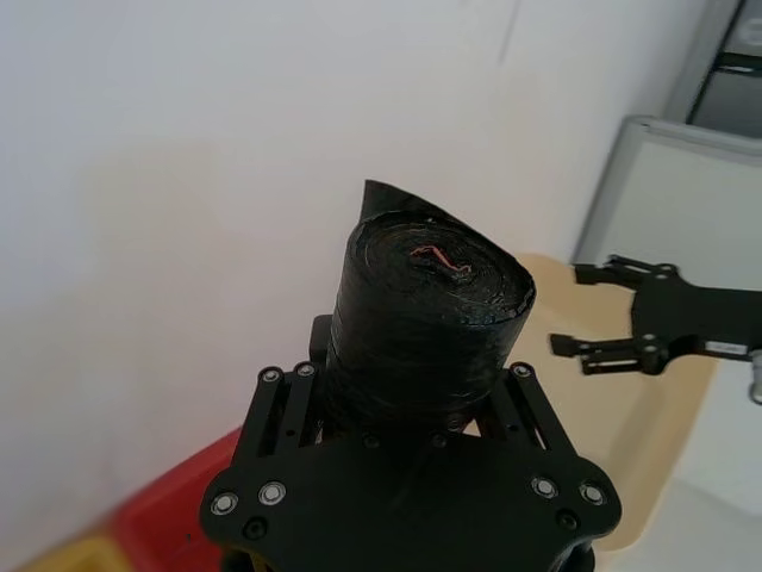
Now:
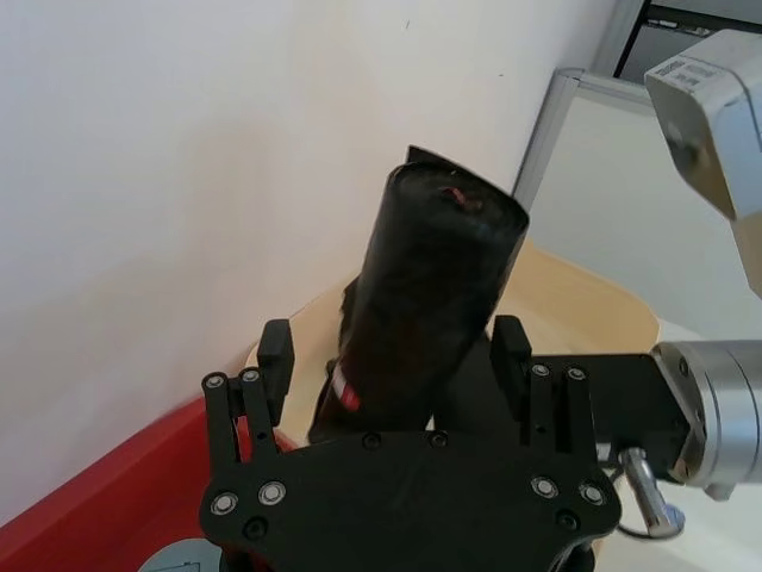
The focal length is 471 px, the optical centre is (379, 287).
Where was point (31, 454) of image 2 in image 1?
[216, 413]
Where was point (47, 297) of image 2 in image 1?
[241, 301]
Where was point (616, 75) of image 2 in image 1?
[689, 121]
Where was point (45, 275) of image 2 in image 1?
[243, 286]
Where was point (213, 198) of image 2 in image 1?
[343, 236]
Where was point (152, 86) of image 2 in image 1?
[316, 162]
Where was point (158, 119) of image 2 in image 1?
[316, 183]
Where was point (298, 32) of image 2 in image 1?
[407, 117]
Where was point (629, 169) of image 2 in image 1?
[700, 209]
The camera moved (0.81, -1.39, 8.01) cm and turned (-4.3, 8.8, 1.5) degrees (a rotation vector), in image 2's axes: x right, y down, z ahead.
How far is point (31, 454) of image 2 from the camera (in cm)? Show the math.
Match in image 1: (216, 413)
Lens distortion: small
With the camera's turn undone = (216, 413) rotated by (4.3, -8.8, -1.5) degrees = (137, 388)
Parallax in x = 137 − 31 = 106 px
Pixels from centre = 137 − 379 = -242 px
Depth = (focal length × move right − pixels from centre × move ahead) ÷ parallax = (471 × 0.81 − (-242) × 8.01) ÷ 106 = (381.51 − (-1938.42)) ÷ 106 = 2319.93 ÷ 106 = 21.9 cm
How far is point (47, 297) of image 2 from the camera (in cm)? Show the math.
Match in image 1: (241, 301)
Lens distortion: small
With the camera's turn undone = (241, 301) rotated by (4.3, -8.8, -1.5) degrees = (158, 270)
Parallax in x = 158 − 47 = 111 px
Pixels from centre = 158 − 379 = -221 px
Depth = (focal length × move right − pixels from centre × move ahead) ÷ parallax = (471 × 0.81 − (-221) × 8.01) ÷ 111 = (381.51 − (-1770.21)) ÷ 111 = 2151.72 ÷ 111 = 19.4 cm
